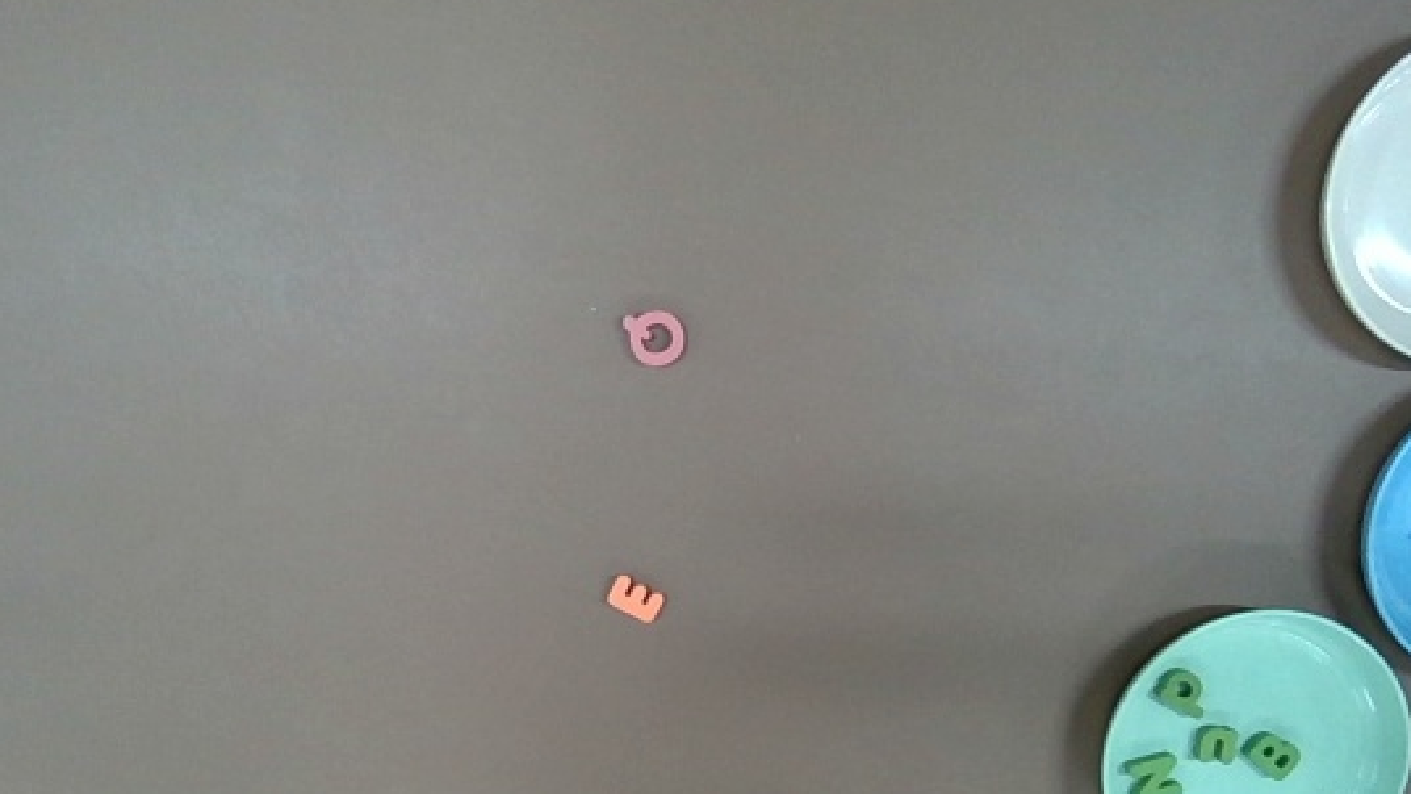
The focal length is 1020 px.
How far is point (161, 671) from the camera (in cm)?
64.4
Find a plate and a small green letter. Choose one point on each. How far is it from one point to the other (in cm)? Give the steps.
Plate: at (1294, 698), depth ~ 65.6 cm
Small green letter: at (1178, 690), depth ~ 65.0 cm
Difference across the image ~ 7.9 cm
Depth difference = 65.6 - 65.0 = 0.6 cm
Straight-line distance = sqrt(difference across the image**2 + depth difference**2) = sqrt(7.9**2 + 0.6**2) = 7.9 cm
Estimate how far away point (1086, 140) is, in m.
0.607
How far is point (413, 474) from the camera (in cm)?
62.9
